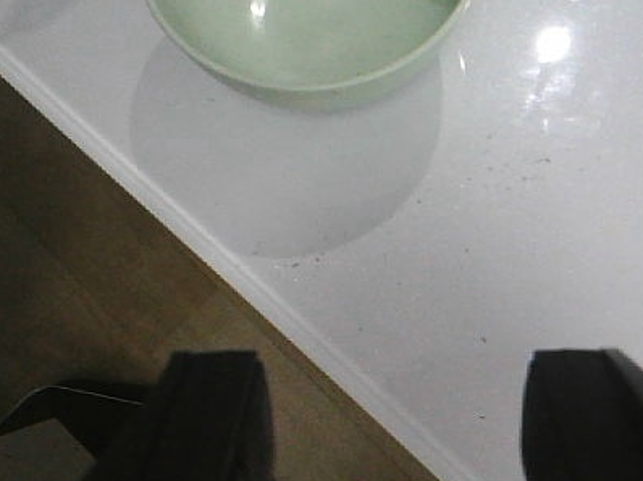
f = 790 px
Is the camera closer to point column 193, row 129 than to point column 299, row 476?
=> Yes
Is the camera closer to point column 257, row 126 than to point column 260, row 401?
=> No
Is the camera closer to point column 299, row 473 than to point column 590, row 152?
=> No
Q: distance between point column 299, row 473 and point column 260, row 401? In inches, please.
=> Estimated: 39.2 in.
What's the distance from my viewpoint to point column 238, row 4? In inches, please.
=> Estimated at 13.8 in.
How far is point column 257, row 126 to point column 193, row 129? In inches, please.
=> ~1.1 in
